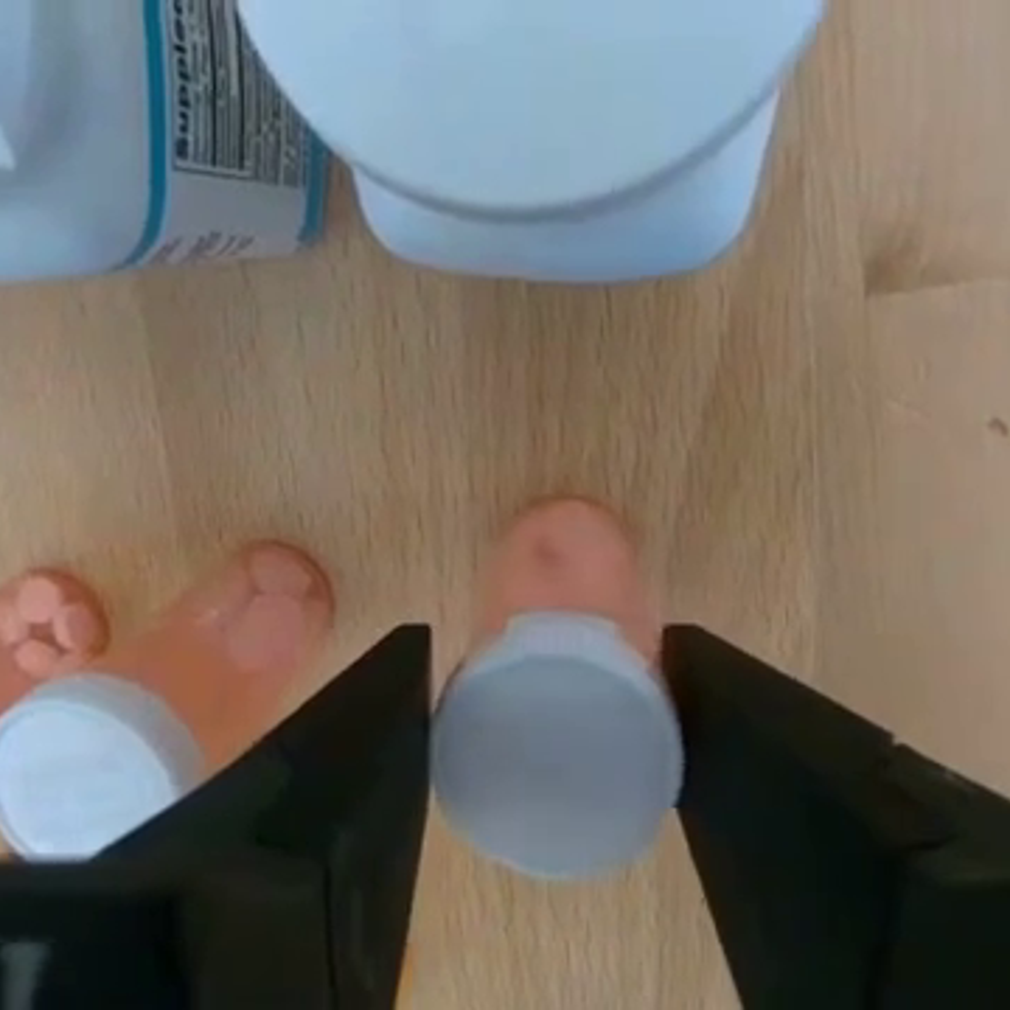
Prompt: How wide is the white cap @ column 556, row 753 where the fingers would close on it? Give it in metres. Digits only.
Response: 0.026

